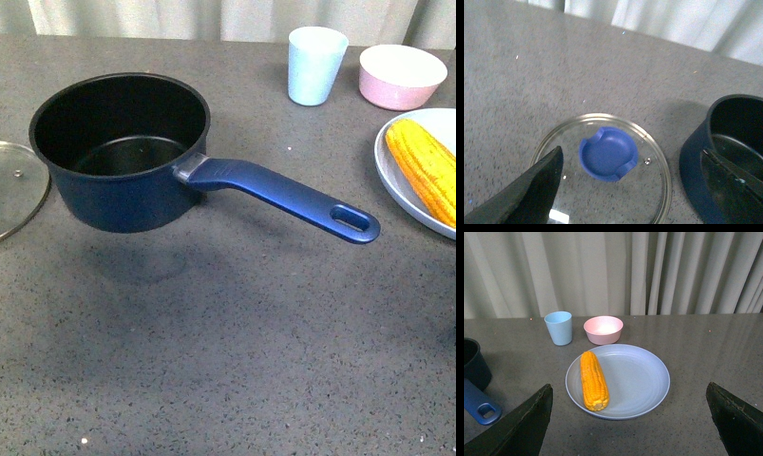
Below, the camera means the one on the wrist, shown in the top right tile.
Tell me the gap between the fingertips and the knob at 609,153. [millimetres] 90 mm
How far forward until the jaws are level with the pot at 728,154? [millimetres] 134 mm
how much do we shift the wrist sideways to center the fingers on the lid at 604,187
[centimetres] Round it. 2 cm left
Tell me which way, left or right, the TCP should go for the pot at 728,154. right
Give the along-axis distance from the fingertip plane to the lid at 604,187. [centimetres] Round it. 7 cm
